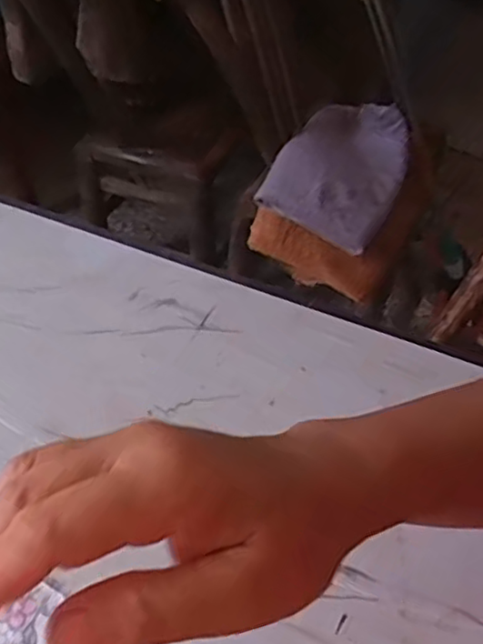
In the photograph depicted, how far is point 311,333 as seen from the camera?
0.471 meters

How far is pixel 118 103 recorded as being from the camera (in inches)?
45.20

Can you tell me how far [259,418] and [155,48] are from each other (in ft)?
2.896

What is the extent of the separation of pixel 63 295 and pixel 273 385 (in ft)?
0.577

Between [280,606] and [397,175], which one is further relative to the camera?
[397,175]

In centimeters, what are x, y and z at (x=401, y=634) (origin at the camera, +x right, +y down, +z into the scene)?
(8.4, 16.4, 35.5)

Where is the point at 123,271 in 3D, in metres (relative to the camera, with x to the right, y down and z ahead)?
(-0.093, -0.040, 0.509)

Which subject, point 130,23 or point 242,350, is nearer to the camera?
point 242,350

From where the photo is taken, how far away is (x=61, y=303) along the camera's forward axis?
486mm

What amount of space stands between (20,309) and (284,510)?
0.333m

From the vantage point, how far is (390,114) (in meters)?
0.935

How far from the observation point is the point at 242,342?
467 millimetres

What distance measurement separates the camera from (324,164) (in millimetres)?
942

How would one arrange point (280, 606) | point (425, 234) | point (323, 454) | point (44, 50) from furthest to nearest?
point (425, 234) > point (44, 50) > point (323, 454) > point (280, 606)

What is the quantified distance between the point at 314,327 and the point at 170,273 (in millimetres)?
121

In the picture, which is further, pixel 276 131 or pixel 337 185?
pixel 276 131

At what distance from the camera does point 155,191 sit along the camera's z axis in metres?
1.125

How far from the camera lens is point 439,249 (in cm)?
135.3

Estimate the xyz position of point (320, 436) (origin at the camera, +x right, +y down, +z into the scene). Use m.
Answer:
(0.031, 0.045, 0.260)

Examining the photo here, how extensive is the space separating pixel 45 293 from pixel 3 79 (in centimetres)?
88.9

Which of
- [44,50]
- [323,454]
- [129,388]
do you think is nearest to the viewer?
[323,454]

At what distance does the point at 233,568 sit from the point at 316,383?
0.257 meters

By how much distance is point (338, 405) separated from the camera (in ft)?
1.433
